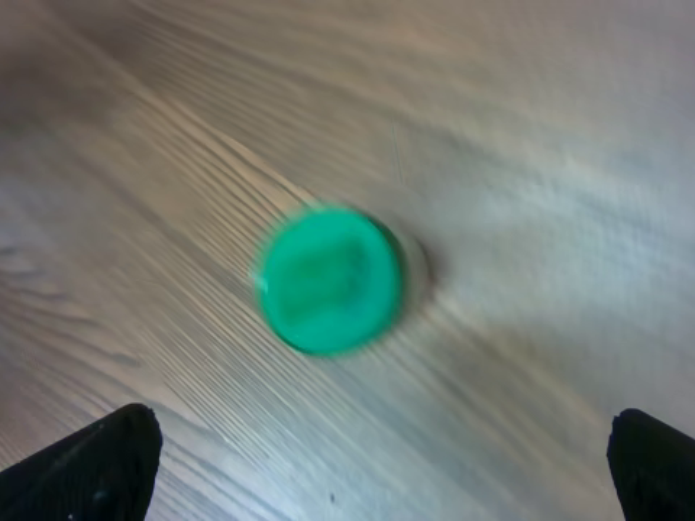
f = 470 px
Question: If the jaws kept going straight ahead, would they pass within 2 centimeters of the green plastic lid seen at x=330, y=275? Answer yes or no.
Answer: No

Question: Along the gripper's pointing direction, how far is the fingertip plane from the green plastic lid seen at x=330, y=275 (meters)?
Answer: 0.106 meters

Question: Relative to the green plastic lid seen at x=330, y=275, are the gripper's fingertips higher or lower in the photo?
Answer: Lower

